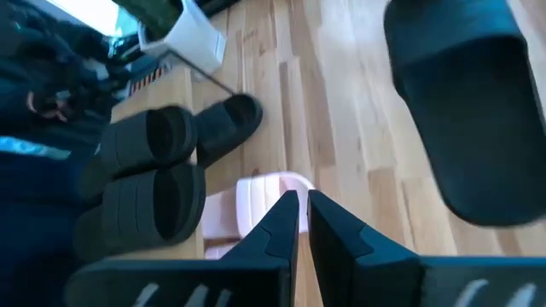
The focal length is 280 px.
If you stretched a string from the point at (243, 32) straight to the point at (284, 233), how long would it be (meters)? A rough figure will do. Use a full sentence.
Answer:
Measured in 3D, the distance from the point at (243, 32) to the point at (284, 233) is 0.65 m.
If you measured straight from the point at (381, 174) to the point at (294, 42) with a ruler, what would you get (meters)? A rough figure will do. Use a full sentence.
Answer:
The real-world distance between the point at (381, 174) and the point at (294, 42) is approximately 0.32 m.
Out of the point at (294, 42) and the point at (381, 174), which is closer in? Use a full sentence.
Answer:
Checking the point at (294, 42) against the point at (381, 174), the one with less depth is the point at (381, 174).
